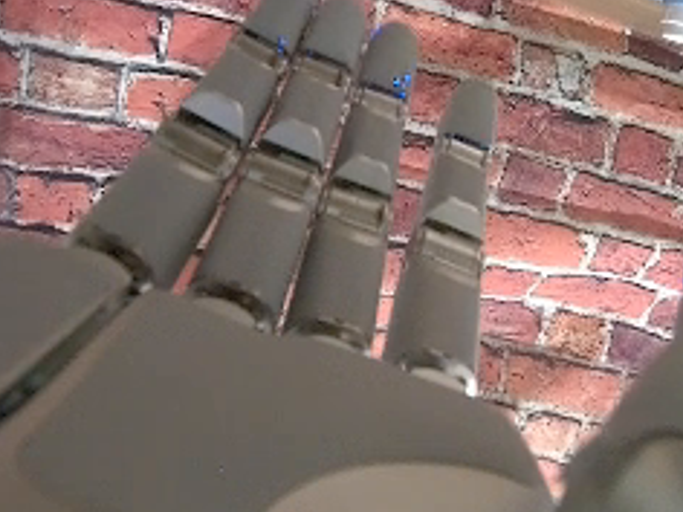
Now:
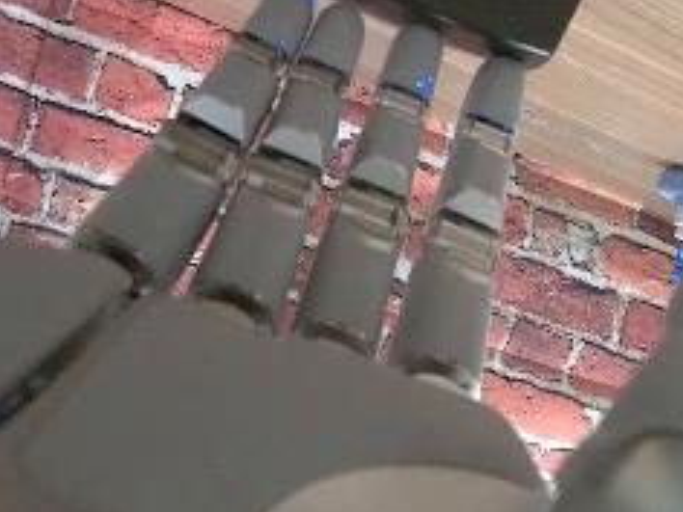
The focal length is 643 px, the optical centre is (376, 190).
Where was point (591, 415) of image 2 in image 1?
[587, 241]
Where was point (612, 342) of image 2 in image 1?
[604, 169]
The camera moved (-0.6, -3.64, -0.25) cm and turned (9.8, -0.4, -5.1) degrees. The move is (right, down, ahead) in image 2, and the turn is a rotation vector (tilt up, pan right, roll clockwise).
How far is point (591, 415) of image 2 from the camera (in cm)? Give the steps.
In image 1: (587, 241)
Lens distortion: small, but non-square pixels can throw off triangulation
Depth: about 81.5 cm
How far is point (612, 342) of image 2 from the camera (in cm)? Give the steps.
In image 1: (604, 169)
Lens distortion: small, but non-square pixels can throw off triangulation
Depth: about 83.1 cm
